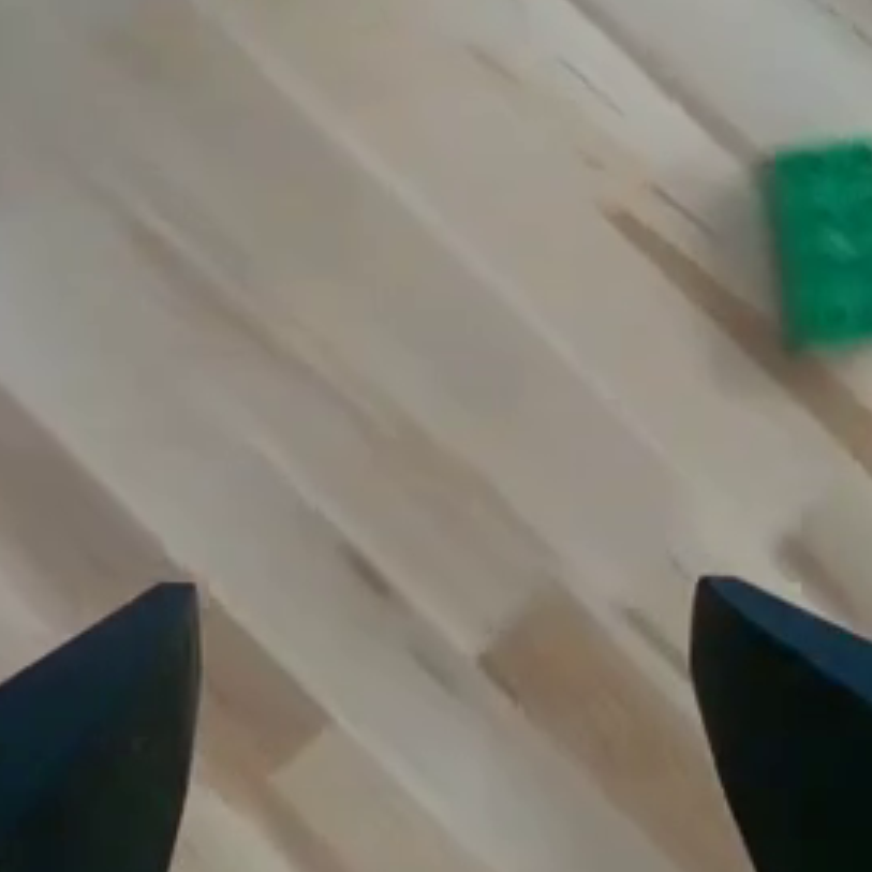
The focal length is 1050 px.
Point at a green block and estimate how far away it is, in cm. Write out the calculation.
Pixel: (828, 194)
Edge pixels: (822, 147), (847, 345)
Span in pixels = √((847 − 822)² + (345 − 147)²) = 200 px
Physical span ≈ 6.1 cm
Depth = focal length × physical span / span in pixels = 1050 × 6.1 / 200 = 32.0 cm
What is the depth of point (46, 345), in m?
0.34
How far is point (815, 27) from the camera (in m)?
0.34
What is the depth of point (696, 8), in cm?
34.5
